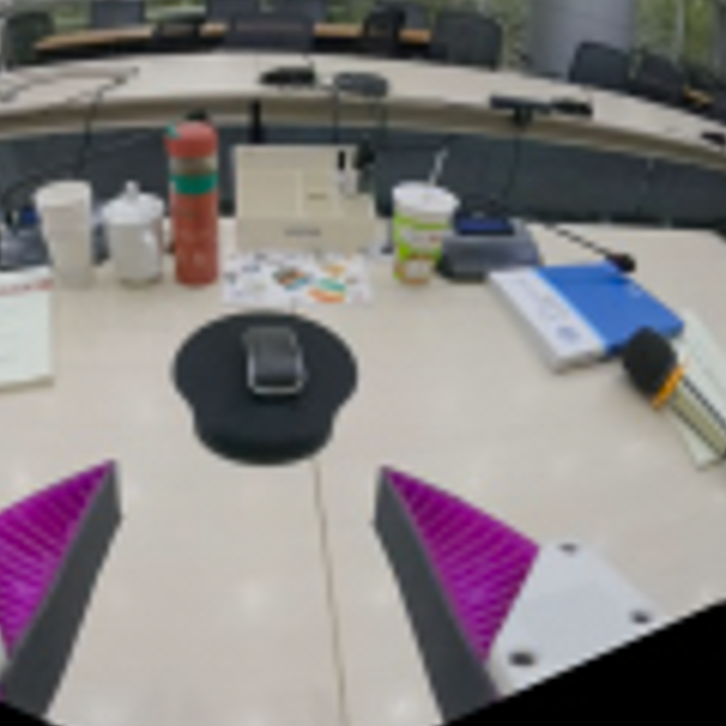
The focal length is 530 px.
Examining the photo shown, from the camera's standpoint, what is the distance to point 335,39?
3.259m

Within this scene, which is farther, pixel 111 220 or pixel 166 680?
pixel 111 220

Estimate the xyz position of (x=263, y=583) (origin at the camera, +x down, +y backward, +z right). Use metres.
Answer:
(0.187, -0.412, -0.074)

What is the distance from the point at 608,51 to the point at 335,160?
132.82 inches

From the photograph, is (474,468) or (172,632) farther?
(474,468)

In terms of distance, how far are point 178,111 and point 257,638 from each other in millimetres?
1713

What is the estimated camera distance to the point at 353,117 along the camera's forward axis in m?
1.714

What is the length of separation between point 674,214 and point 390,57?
205.9 centimetres

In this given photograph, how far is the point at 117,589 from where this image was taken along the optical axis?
1.235 feet

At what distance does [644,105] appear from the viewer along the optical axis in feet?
8.560

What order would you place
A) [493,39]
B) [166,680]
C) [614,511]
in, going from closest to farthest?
[166,680] < [614,511] < [493,39]

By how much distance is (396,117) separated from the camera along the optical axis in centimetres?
175.4

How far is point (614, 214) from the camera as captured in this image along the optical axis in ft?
8.856

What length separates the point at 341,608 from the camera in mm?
406

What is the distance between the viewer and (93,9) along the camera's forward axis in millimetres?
3201

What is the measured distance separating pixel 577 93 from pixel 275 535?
270.1 cm

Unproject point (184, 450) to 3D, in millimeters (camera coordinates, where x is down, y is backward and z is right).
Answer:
(91, -502, -172)

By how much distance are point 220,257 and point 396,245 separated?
0.268 m

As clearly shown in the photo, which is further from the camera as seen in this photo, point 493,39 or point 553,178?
point 493,39

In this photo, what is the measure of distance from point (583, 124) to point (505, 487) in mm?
1910

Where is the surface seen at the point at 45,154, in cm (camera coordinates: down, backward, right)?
(-84.8, -178.5, -129.9)

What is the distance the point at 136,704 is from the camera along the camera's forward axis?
307 mm

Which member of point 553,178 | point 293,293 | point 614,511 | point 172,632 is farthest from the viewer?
point 553,178
